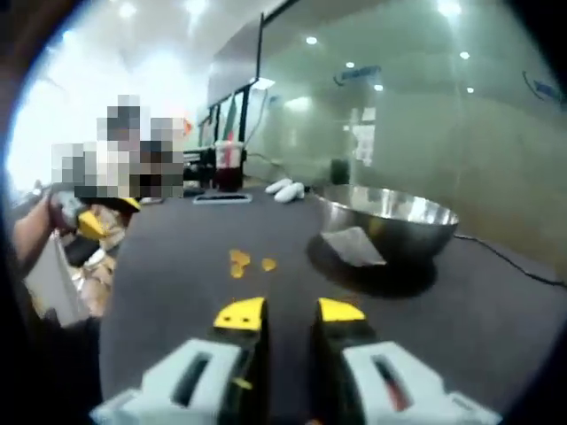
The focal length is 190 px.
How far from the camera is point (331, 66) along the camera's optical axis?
25.42 inches

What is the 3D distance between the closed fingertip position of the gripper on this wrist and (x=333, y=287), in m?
0.071

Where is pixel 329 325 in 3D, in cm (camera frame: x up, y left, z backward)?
(-5.3, -1.8, -7.7)

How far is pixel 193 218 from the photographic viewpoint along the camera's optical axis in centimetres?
35.6

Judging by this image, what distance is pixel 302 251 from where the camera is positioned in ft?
0.856

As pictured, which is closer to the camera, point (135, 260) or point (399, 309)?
point (399, 309)

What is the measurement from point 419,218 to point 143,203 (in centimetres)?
67.1

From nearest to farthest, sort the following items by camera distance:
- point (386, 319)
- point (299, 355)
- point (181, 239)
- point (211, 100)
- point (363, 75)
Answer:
point (299, 355)
point (386, 319)
point (181, 239)
point (363, 75)
point (211, 100)

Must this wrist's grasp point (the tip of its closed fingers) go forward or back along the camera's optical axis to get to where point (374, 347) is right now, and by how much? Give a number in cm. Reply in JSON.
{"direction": "back", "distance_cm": 7.4}

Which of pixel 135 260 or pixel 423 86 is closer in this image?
pixel 135 260

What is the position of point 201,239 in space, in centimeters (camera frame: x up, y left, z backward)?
(-4.0, 14.2, -26.9)

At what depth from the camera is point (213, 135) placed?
1.205m

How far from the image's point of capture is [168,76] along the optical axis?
5.858 feet

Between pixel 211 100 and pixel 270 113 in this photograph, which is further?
pixel 270 113

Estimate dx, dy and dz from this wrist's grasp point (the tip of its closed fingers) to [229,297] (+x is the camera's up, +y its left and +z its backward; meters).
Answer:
(-0.024, 0.070, -0.030)

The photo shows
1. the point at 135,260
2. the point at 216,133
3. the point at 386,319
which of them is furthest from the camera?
the point at 216,133

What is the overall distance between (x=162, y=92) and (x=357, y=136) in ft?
9.944

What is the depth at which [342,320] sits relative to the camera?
8.0 cm

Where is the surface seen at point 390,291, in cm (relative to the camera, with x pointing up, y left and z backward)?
(-8.6, -11.0, -17.3)

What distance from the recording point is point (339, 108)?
0.680 meters

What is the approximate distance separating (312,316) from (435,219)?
20.2cm

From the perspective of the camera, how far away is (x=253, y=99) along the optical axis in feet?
4.121

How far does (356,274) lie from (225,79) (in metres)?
1.002

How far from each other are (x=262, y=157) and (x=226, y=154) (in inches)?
26.18

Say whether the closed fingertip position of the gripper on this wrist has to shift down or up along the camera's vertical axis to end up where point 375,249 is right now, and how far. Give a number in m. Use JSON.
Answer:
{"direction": "up", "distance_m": 0.024}

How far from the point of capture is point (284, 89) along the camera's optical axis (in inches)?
36.97

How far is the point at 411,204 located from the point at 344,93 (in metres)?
0.631
